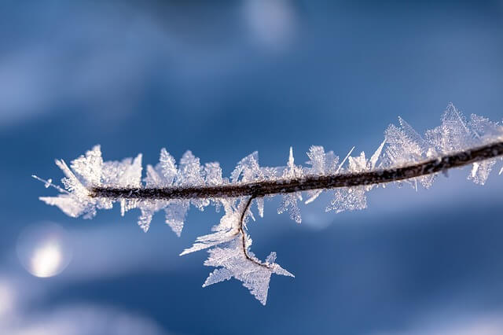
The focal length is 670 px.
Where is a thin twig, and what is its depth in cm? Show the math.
Position in the image: (244, 233)
Opposite edges: (248, 198), (252, 262)
Apparent size = √((252 - 248)² + (262 - 198)²) = 64 px
Physical size ≈ 1.3 cm
Distance = focal length · physical size / apparent size = 670 · 1.3 / 64 = 13.6 cm
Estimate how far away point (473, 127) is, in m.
0.13
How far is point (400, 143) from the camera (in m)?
0.13
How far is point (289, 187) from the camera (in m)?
0.13
